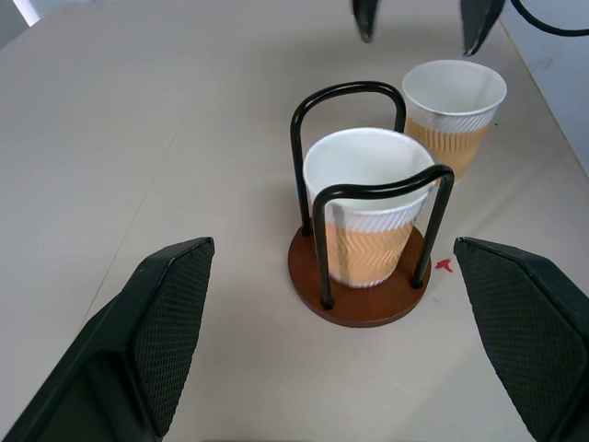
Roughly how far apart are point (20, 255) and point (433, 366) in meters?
0.35

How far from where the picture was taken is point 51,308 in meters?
0.28

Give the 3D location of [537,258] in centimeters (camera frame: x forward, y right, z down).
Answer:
(7.9, 5.3, 0.8)

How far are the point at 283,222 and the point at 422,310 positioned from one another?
0.417 ft

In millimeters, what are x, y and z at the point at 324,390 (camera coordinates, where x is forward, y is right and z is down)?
(224, 18, 104)

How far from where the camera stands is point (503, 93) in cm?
25.4

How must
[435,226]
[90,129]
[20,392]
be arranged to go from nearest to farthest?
[435,226] → [20,392] → [90,129]

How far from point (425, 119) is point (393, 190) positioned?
12.1 centimetres

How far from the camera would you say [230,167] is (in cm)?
35.3

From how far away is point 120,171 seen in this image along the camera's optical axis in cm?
37.1

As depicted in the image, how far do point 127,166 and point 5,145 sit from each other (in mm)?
181

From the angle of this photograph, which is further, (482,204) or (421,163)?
(482,204)

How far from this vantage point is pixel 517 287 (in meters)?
0.08

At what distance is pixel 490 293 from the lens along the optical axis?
8.7 cm

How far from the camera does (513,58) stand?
414mm

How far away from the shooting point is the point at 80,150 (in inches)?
15.75

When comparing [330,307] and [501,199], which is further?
[501,199]

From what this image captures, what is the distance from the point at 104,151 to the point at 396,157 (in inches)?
12.67

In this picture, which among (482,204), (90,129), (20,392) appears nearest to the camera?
(20,392)

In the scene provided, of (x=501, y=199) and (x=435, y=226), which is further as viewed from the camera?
(x=501, y=199)

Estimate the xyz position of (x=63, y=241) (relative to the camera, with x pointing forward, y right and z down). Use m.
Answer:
(0.322, -0.208, 0.017)

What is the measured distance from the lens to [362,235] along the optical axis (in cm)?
19.9

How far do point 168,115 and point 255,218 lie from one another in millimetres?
197
